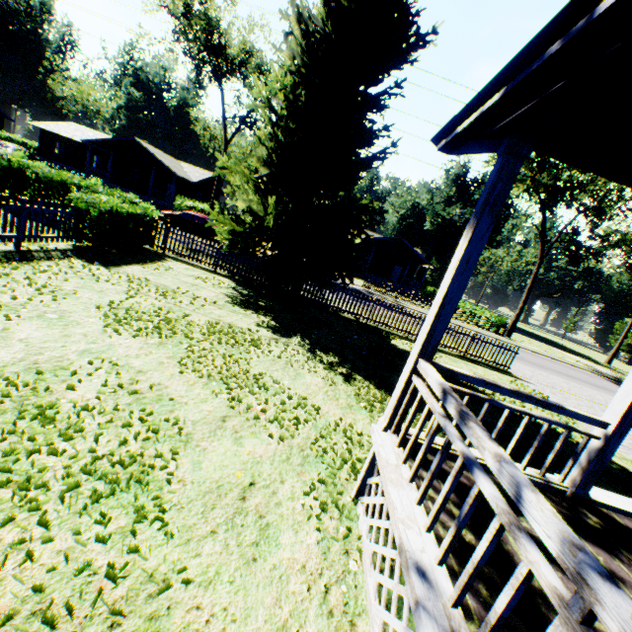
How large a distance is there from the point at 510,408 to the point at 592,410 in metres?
14.4

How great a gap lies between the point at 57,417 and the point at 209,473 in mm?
1921

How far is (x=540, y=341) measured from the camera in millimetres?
45250

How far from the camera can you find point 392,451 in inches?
136

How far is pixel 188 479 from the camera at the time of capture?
3529mm

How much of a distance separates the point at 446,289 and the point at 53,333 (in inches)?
245

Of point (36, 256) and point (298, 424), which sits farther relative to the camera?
point (36, 256)

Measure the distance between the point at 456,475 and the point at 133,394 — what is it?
14.1ft

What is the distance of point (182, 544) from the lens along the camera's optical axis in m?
2.85

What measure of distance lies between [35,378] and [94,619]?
324cm

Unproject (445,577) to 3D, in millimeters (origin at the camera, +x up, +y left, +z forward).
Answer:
(-1769, -880, 2141)

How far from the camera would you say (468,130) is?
301 cm

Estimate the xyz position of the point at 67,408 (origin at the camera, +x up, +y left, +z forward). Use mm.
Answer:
(-1144, 3076, 3914)

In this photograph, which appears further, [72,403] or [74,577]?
[72,403]

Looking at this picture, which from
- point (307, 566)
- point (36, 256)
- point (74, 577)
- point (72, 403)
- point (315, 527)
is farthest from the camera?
point (36, 256)

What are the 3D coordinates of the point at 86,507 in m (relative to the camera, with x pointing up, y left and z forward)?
(-1.73, 2.07, 2.85)

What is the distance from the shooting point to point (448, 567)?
238 centimetres

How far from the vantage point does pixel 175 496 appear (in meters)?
3.28

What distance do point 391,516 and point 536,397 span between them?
2344 millimetres

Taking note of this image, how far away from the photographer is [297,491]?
3.90m

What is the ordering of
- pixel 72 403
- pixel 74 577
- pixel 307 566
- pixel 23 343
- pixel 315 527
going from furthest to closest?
pixel 23 343 → pixel 72 403 → pixel 315 527 → pixel 307 566 → pixel 74 577

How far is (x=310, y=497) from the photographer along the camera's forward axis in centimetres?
388

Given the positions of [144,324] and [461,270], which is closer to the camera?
[461,270]
